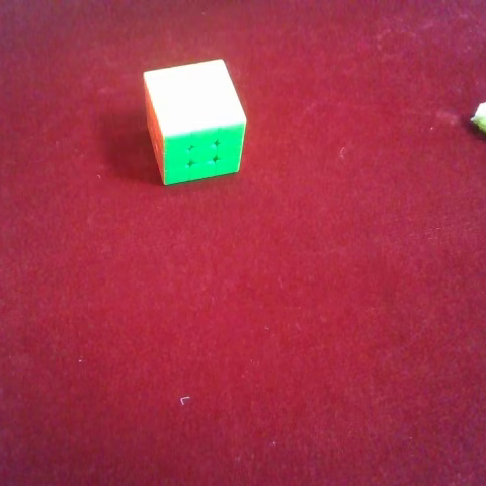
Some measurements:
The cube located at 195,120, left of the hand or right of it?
Left.
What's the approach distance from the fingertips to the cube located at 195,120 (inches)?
11.5 inches.
